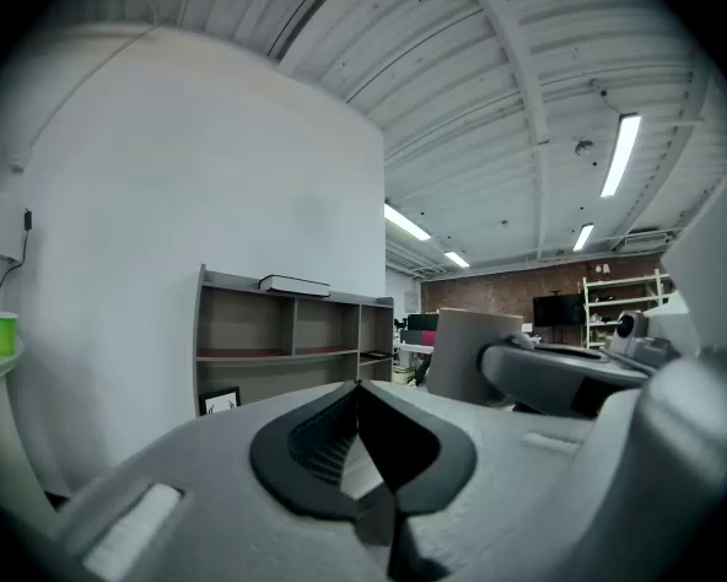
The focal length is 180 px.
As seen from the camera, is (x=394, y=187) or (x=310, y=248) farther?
(x=394, y=187)

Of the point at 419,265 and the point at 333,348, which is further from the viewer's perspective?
the point at 419,265

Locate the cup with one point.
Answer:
(4, 335)

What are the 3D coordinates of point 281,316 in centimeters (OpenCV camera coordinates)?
(-33.1, 10.2, 71.1)

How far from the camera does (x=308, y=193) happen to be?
2.790ft

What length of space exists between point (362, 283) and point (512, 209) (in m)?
2.939

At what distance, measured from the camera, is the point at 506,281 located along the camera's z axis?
4.136 meters

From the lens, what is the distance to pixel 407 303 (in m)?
4.864

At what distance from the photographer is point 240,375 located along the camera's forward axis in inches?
22.45

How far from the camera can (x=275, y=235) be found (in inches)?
28.53

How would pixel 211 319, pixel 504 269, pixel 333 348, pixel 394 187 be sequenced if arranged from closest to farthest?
pixel 211 319, pixel 333 348, pixel 394 187, pixel 504 269

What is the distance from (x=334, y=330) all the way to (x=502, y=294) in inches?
196.26

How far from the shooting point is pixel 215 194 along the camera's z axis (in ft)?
1.818

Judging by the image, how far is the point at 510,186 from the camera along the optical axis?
73.94 inches

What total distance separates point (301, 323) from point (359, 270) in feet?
1.434

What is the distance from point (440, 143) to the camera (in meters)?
1.514

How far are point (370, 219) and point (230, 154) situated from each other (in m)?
0.842

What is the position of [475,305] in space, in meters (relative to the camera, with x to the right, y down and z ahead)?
(3.018, 0.379, 4.544)
